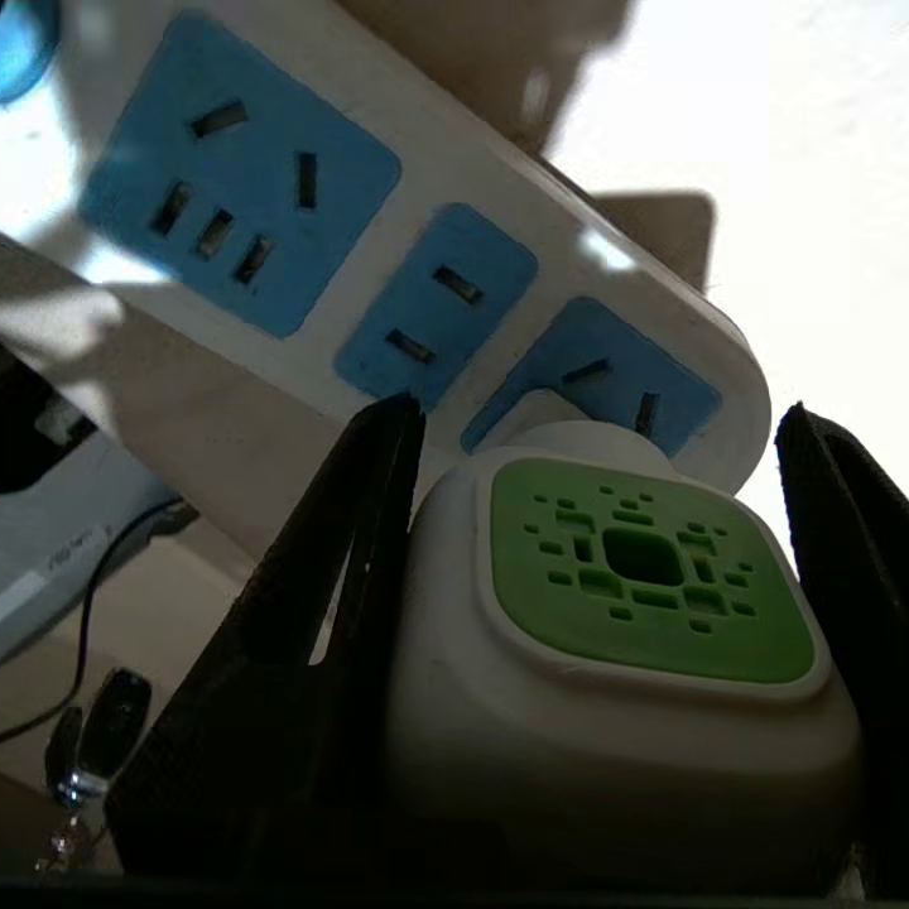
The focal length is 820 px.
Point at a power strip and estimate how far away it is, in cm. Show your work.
Location: (273, 227)
Edge pixels: (252, 371), (417, 72)
Size in pixels = √((417 − 252)² + (371 − 72)²) = 342 px
True size ≈ 5.8 cm
Depth = focal length × true size ÷ size in pixels = 820 × 5.8 ÷ 342 = 13.9 cm
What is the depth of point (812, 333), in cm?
18.3
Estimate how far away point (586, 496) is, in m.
0.095
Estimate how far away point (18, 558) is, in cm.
76.8
